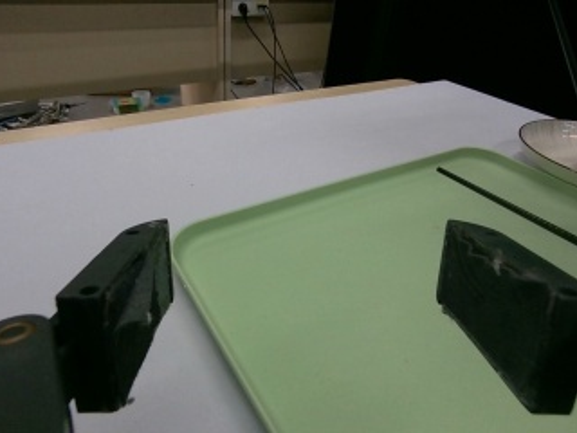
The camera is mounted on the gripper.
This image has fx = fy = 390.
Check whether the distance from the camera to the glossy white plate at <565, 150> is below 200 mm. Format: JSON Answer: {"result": false}
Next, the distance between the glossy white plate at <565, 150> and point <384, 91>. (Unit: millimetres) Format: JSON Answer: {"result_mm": 279}
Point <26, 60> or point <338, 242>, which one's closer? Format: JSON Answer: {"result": "point <338, 242>"}
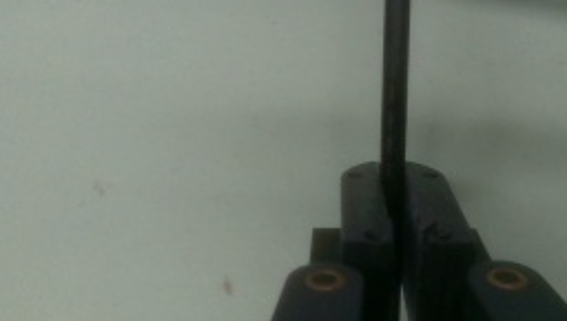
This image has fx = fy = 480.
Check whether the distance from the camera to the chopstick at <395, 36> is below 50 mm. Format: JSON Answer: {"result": false}
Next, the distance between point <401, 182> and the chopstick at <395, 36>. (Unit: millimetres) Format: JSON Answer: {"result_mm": 28}
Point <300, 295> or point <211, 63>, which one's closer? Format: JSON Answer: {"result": "point <300, 295>"}
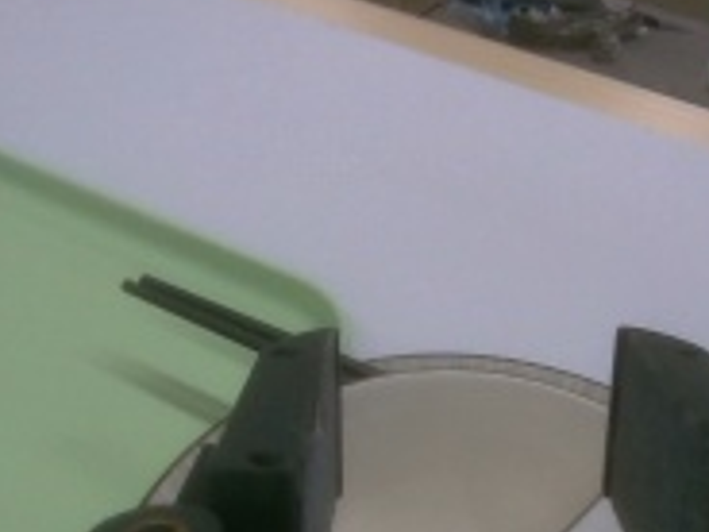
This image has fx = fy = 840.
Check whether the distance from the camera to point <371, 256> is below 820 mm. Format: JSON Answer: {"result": true}
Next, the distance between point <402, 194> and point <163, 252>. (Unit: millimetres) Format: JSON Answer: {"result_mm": 108}
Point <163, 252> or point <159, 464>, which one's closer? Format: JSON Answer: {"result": "point <159, 464>"}
